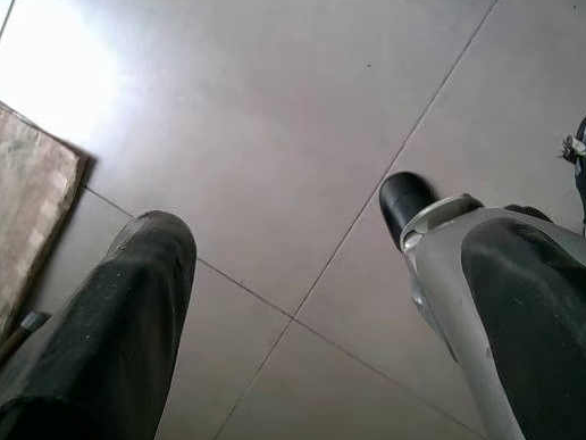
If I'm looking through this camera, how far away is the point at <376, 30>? 585 mm
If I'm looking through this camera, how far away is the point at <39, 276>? 732 mm
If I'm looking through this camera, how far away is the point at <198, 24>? 617 mm
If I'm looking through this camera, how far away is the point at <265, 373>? 697 mm
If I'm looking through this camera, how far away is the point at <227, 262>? 674 mm
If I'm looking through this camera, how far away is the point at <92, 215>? 696 mm
